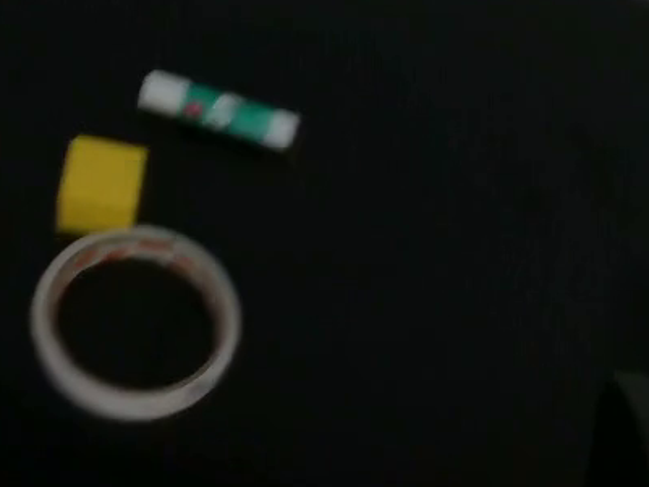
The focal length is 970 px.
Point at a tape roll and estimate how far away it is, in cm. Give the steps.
Pixel: (144, 241)
Opposite edges: (31, 323), (240, 323)
Apparent size = 240 - 31 = 209 px
Physical size ~ 9.8 cm
Distance from the camera = focal length * physical size / apparent size = 970 * 9.8 / 209 = 45.5 cm
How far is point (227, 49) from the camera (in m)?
0.604
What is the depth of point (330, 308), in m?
0.516
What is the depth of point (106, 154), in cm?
49.6
